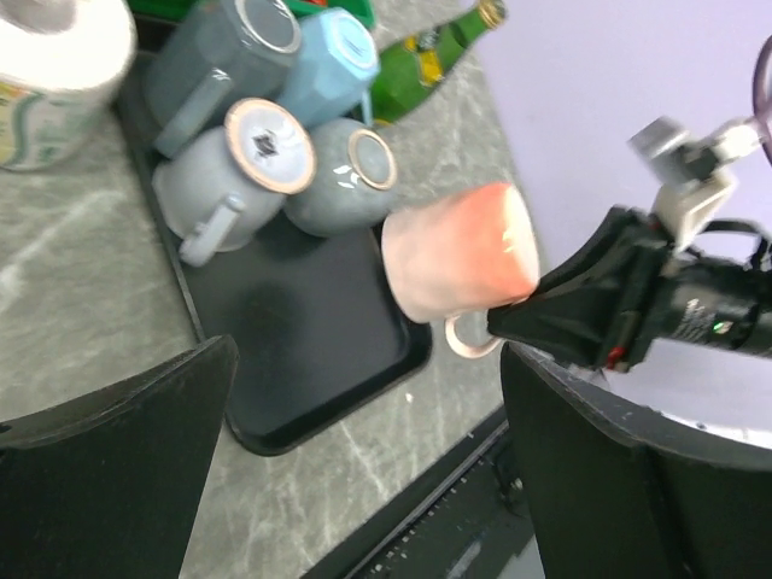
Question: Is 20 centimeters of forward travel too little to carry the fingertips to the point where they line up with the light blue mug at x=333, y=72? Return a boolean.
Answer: true

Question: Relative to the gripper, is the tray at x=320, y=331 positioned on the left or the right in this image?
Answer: left

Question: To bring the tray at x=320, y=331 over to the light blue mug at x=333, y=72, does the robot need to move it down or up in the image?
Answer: up

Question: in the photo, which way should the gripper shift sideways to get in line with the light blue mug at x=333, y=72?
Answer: left

